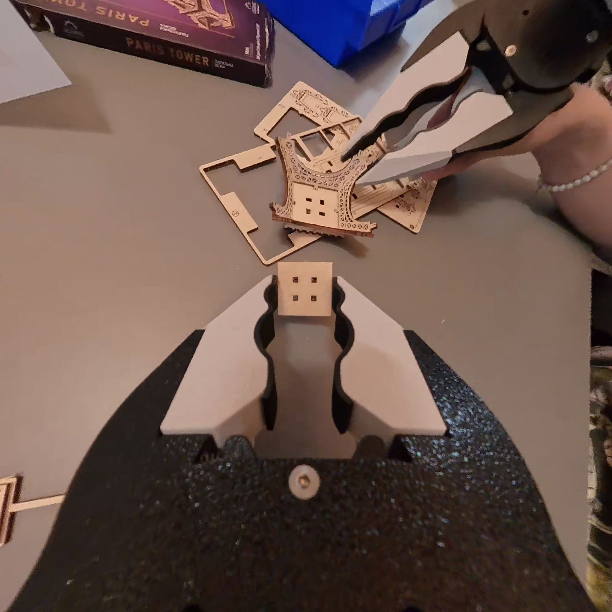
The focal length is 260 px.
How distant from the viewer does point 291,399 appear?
158mm

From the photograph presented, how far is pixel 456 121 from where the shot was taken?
0.17 m

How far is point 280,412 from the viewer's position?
0.15 m

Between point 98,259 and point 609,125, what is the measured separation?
1.286 feet

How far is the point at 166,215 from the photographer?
174 millimetres

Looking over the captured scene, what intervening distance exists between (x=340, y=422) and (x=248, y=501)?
37mm

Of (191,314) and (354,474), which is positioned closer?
(354,474)

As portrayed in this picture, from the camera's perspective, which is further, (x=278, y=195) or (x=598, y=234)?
(x=598, y=234)

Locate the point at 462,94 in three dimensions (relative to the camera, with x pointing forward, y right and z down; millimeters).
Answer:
(191, 116, -158)

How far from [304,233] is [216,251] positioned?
6.6 centimetres

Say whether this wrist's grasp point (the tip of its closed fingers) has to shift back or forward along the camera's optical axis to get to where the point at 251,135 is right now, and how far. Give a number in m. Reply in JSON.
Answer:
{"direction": "forward", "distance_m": 0.062}

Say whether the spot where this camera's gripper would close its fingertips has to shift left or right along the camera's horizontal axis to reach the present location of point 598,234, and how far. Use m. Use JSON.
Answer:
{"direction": "right", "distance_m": 0.319}

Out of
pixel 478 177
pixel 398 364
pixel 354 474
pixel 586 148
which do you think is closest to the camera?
pixel 354 474

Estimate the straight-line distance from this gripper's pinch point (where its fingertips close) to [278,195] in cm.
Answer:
9.0

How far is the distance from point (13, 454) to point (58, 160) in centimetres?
17.1

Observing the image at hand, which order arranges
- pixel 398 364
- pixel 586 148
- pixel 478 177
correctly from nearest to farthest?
1. pixel 398 364
2. pixel 586 148
3. pixel 478 177

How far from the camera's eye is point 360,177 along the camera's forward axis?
7.54 inches

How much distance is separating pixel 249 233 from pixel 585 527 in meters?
0.32

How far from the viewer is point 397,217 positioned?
0.744 ft

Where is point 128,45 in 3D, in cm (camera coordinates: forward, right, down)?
(20.1, -13.9, -20.4)

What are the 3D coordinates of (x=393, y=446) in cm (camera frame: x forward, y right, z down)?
(6.4, 2.2, 3.5)

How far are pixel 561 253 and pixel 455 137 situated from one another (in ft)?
0.69

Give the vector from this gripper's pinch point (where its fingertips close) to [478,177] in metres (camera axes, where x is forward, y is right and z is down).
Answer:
(0.127, 0.188, -0.125)

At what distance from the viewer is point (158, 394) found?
71 mm

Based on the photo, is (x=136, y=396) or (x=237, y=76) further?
(x=237, y=76)

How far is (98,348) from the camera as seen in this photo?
5.50 inches

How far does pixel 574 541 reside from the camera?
176mm
